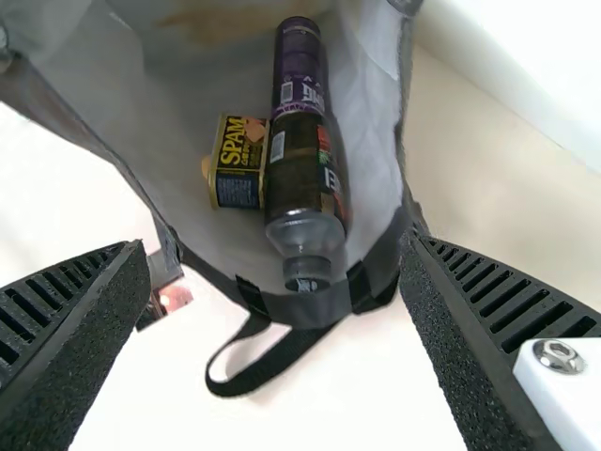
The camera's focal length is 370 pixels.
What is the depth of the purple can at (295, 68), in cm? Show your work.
Actual size ≈ 5.2 cm
Edge pixels: (274, 68), (322, 68)
Size in pixels = 322 - 274 = 48 px
Depth = focal length × actual size / size in pixels = 370 × 5.2 / 48 = 40.1 cm
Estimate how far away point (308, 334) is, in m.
0.312
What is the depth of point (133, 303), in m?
0.105
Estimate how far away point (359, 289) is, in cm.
30.4
